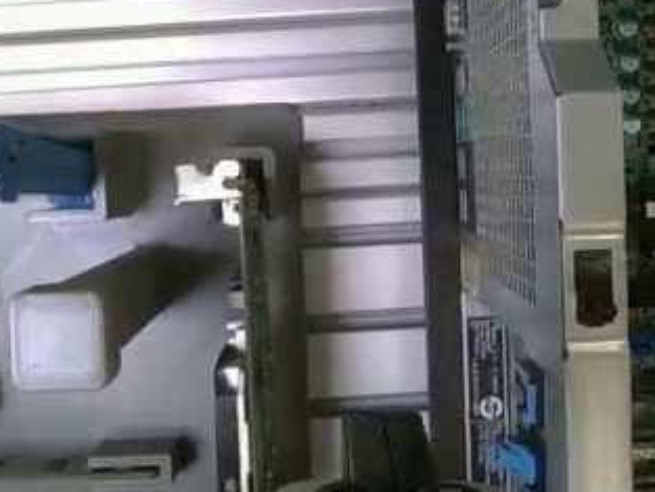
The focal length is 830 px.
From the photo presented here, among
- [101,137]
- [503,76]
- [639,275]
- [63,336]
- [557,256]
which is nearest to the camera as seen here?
[557,256]

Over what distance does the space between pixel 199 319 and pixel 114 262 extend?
0.253ft

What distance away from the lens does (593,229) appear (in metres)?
0.208

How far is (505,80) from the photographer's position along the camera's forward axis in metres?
0.261

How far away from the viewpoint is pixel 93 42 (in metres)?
0.373

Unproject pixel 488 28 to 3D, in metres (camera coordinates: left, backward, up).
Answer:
(-0.056, -0.284, 0.076)

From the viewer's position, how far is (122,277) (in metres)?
0.286

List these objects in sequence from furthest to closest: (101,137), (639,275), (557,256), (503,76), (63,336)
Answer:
(639,275) → (101,137) → (503,76) → (63,336) → (557,256)

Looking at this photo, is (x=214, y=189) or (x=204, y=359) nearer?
(x=214, y=189)

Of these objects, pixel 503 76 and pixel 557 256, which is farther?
pixel 503 76

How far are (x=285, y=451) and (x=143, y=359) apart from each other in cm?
7.7

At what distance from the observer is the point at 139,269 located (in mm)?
325

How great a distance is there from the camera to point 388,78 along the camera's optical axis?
375 mm

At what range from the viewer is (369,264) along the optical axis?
38.3 centimetres

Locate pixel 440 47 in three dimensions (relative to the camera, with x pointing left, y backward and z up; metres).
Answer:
(-0.049, -0.354, 0.087)

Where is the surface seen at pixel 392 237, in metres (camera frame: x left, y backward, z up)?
(-0.030, -0.382, 0.004)

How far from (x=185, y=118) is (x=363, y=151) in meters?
0.083

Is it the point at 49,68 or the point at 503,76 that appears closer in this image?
the point at 503,76

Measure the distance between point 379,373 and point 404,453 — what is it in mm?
254

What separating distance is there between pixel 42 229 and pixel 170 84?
8.8cm

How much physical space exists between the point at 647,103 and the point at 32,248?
11.04 inches

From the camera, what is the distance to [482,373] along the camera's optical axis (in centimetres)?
36.9

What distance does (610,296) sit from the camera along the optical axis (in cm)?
21.1
